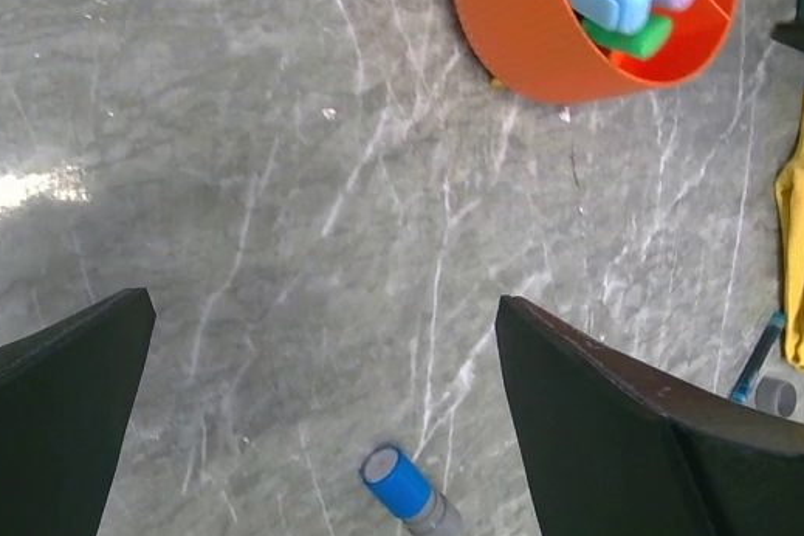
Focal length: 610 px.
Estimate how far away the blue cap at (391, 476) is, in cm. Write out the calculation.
Actual size ≈ 4.0 cm
Endpoints: (372, 454), (421, 511)
Apparent size = sqrt((421 - 372)^2 + (511 - 454)^2) = 75 px
Distance from the camera = focal length * actual size / apparent size = 610 * 4.0 / 75 = 32.5 cm
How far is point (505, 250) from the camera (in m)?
0.390
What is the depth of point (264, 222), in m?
0.318
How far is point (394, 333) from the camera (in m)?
0.354
